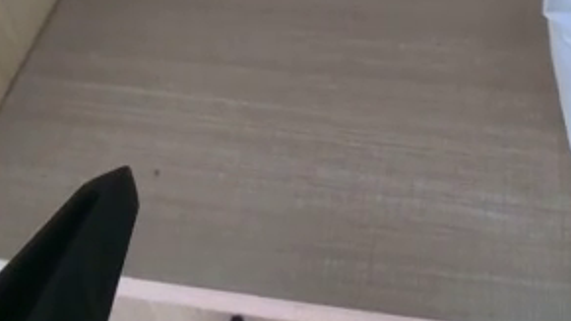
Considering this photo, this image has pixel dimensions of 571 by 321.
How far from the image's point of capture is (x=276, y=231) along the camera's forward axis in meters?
0.371

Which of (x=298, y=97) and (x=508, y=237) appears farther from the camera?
(x=298, y=97)

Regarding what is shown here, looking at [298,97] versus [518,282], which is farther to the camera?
[298,97]

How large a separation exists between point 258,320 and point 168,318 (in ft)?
0.242

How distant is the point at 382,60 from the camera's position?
17.54 inches

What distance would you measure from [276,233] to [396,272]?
0.239ft

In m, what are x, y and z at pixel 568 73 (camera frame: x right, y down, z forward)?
(0.152, -0.046, 0.339)

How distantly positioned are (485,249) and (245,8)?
25.0 cm

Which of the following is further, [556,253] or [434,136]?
[434,136]

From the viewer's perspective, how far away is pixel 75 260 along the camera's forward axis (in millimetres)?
103

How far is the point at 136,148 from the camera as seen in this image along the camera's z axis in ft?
1.356

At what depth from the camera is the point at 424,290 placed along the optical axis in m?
0.342

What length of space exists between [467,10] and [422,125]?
0.115 meters

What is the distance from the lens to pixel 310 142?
0.407 meters

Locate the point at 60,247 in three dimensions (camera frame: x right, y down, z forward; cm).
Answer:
(-3.6, 1.4, 10.4)

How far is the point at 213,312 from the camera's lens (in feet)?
1.329

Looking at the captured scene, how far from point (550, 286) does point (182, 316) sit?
0.239m

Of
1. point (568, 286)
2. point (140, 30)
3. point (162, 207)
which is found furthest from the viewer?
point (140, 30)

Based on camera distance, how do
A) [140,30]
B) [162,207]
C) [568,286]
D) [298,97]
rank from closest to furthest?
[568,286] < [162,207] < [298,97] < [140,30]

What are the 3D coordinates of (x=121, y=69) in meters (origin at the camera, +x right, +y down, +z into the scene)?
(-0.112, -0.061, 0.454)

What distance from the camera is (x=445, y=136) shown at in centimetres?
40.3

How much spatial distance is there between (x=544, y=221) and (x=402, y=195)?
0.274ft

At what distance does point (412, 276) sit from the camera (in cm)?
34.7
